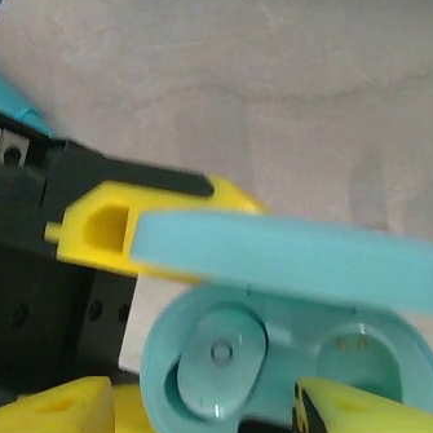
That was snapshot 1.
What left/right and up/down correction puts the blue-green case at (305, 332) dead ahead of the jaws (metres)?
right: 0.020 metres, up: 0.009 metres

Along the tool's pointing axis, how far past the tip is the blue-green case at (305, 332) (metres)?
about 0.009 metres

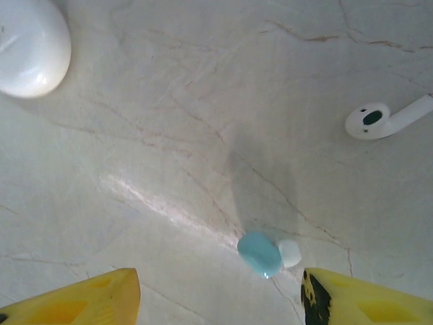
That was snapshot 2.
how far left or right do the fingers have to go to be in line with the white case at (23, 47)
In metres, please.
left: 0.087 metres

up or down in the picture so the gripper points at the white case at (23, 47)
up

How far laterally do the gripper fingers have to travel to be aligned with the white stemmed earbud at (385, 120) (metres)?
right: 0.060 metres

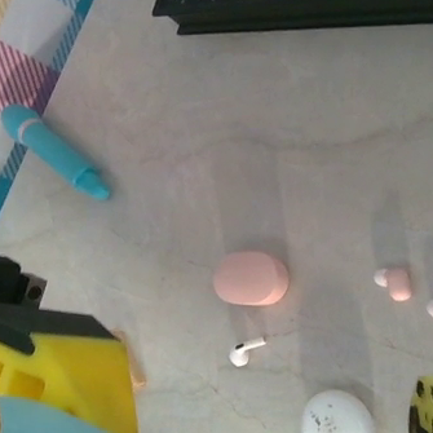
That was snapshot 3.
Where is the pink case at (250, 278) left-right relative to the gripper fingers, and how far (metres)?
right: 0.040 metres

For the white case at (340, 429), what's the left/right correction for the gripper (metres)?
right: 0.092 metres

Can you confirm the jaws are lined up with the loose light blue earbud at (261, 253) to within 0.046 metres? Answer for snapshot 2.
yes

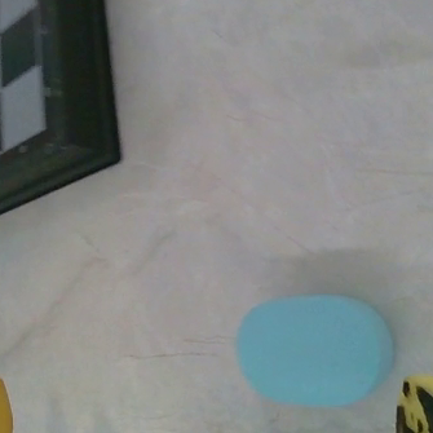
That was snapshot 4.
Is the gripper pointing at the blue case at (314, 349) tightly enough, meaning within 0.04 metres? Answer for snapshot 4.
no

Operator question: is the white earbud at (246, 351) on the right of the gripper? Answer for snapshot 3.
yes

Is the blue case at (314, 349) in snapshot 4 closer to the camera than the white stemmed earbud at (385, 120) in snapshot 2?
no

